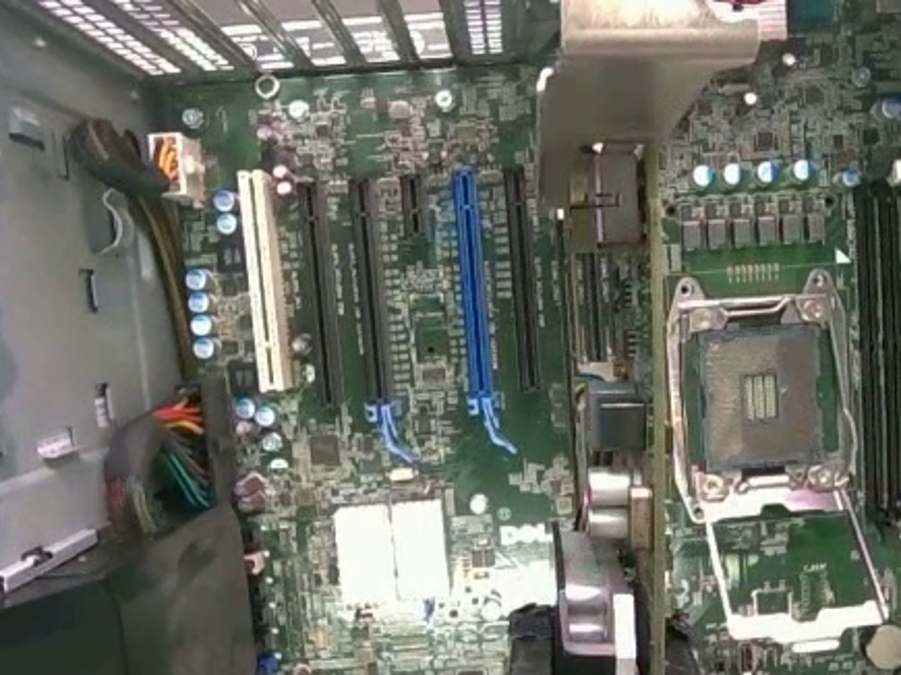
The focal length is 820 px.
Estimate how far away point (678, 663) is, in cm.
12.5
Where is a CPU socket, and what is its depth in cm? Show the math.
Pixel: (759, 365)
Edges: (754, 298), (769, 504)
Apparent span = sqrt((769 - 754)**2 + (504 - 298)**2) = 207 px
True span ~ 8.5 cm
Depth = focal length * true span / apparent span = 820 * 8.5 / 207 = 33.7 cm
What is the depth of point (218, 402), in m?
0.32
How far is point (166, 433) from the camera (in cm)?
28.4
